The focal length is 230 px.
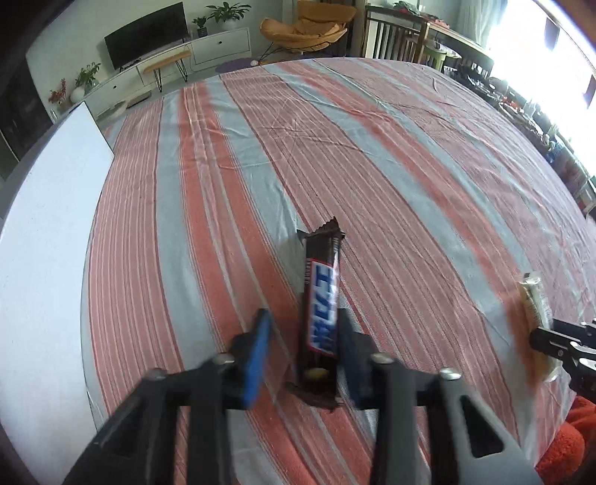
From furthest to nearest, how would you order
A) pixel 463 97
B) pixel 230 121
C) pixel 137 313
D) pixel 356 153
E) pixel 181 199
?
pixel 463 97 → pixel 230 121 → pixel 356 153 → pixel 181 199 → pixel 137 313

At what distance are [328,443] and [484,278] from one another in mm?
159

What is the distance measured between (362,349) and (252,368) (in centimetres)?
4.3

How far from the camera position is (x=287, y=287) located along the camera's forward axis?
0.135 m

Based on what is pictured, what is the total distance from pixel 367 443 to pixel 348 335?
2.85 inches

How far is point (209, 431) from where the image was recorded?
45 millimetres

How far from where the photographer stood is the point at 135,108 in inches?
53.49

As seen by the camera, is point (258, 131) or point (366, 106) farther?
point (366, 106)

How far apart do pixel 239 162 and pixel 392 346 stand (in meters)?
0.183

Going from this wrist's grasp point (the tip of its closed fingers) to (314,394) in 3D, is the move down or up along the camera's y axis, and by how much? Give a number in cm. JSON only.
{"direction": "down", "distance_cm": 2.9}

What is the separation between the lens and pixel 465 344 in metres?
0.115

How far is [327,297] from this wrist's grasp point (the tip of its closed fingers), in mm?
25

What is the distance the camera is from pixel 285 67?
0.309 metres

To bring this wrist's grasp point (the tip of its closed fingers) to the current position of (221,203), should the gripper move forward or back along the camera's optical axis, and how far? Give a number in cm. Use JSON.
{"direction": "forward", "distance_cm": 3.3}

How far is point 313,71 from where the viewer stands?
29.6cm

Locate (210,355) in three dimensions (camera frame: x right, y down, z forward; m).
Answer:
(-0.052, 0.057, 0.116)

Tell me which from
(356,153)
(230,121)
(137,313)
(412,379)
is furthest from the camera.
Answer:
(230,121)

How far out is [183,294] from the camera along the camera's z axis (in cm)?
13.2

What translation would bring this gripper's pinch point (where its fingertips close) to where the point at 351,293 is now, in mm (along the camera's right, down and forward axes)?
(30, -13, 3)

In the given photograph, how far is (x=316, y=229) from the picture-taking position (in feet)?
0.501

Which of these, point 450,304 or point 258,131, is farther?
point 258,131

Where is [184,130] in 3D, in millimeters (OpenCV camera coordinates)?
(-137, -148, 216)

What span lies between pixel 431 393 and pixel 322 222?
0.402 ft

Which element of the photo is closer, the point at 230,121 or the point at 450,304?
the point at 450,304

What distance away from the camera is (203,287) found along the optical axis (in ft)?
0.441

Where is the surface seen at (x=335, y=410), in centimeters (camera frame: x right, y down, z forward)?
(1.8, 8.3, 10.3)

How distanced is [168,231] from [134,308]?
0.207 feet
